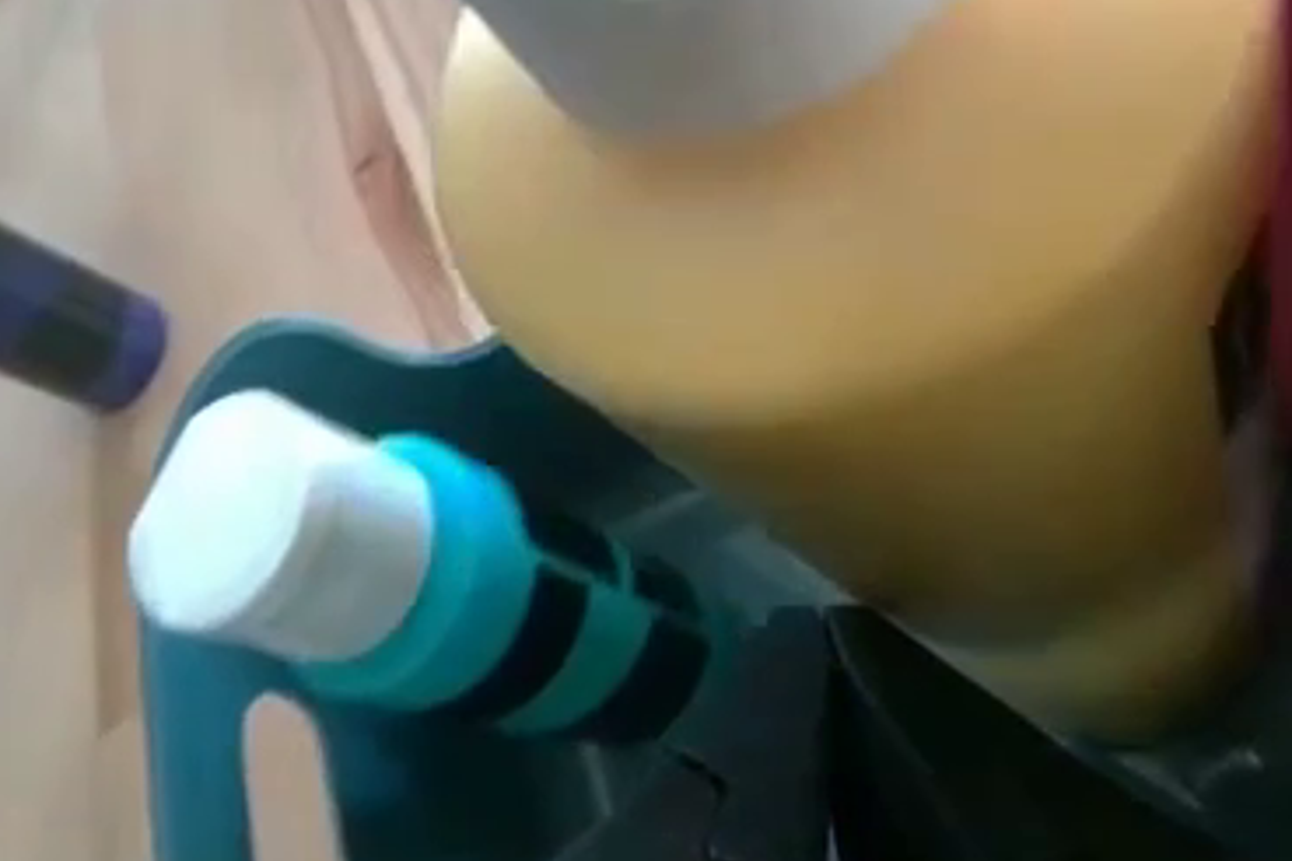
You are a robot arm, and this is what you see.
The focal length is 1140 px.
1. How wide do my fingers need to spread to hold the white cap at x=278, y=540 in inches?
1.2 inches.
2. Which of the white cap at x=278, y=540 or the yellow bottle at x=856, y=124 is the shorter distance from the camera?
The yellow bottle.
